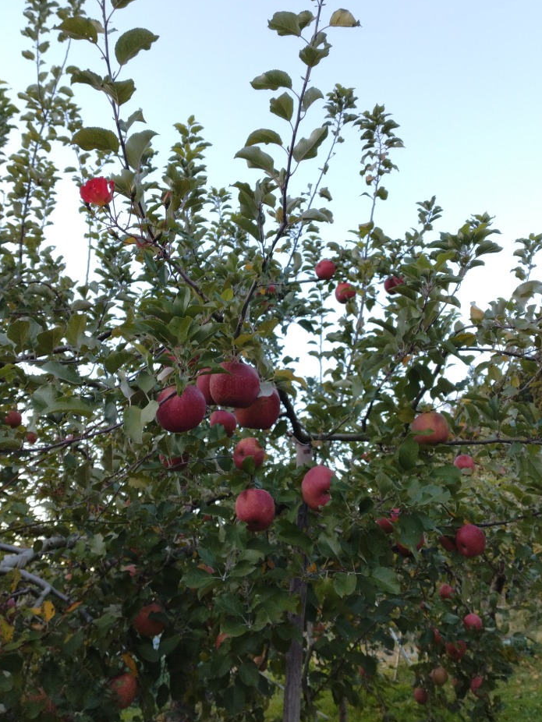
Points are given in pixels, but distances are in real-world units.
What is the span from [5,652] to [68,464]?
0.79 metres

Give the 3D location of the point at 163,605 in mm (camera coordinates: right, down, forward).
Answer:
(-494, 1122, 2630)

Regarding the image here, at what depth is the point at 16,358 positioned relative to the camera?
1.63 meters

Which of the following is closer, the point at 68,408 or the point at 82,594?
the point at 68,408

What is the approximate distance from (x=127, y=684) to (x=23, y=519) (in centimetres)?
126

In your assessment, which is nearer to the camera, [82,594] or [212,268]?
[82,594]

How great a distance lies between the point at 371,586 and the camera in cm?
214

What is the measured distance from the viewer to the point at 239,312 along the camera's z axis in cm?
167

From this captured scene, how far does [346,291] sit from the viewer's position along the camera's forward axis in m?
3.83

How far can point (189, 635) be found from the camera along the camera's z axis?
2503mm

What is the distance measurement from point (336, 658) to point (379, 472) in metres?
1.76

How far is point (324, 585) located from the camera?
7.63 ft

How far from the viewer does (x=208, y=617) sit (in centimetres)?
256

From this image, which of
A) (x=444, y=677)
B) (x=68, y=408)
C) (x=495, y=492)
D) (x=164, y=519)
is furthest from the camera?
(x=444, y=677)

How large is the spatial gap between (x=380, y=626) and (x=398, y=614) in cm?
18

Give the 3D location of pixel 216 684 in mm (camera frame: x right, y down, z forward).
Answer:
(-221, 1309, 2329)

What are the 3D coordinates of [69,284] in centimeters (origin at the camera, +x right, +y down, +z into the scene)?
(-141, -54, 394)

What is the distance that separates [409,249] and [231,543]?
2.35 metres

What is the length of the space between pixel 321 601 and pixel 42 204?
144 inches

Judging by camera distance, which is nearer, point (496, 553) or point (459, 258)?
point (459, 258)

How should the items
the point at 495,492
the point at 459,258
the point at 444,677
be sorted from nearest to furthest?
the point at 459,258 → the point at 495,492 → the point at 444,677

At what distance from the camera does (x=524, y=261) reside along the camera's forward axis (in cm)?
356

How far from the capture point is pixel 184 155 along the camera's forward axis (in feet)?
11.7
